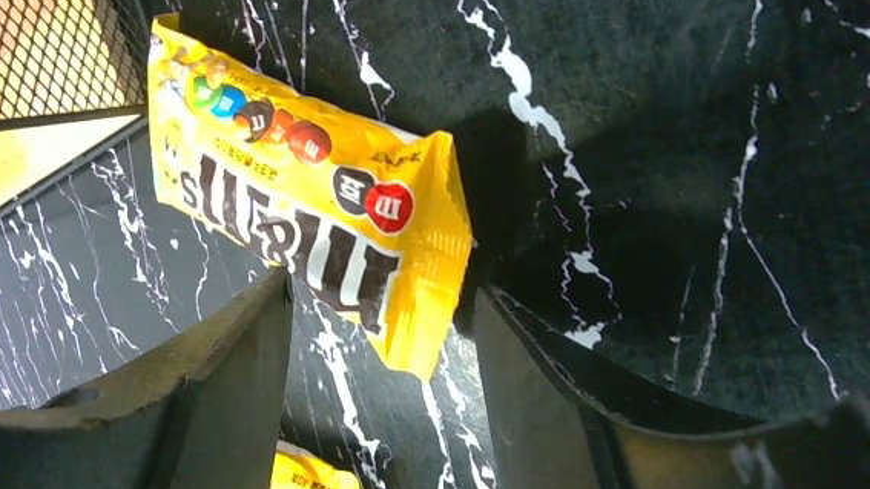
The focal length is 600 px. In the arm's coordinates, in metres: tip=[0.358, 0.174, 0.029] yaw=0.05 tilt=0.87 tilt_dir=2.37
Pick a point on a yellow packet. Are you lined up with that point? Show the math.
Yellow packet: pixel (346, 201)
Spot straight below the gripper: (378, 297)
Gap right in the image: about -0.005 m
Gap up in the image: about 0.024 m
Image right, in the arm's axes = (cos(yaw), sin(yaw)) = (cos(0.05), sin(0.05)) = (0.999, 0.050)
Image up, in the arm's axes = (-sin(yaw), cos(yaw)) = (-0.050, 0.999)
Move = gap right * image right + gap up * image up = -0.005 * (0.999, 0.050) + 0.024 * (-0.050, 0.999) = (-0.006, 0.024) m
New position = tip + move = (0.358, 0.174) + (-0.006, 0.024) = (0.352, 0.198) m
Distance to move = sqrt((-0.006)^2 + 0.024^2) = 0.025 m
Lined up (within 0.02 m)? 0.025 >= 0.02, so no
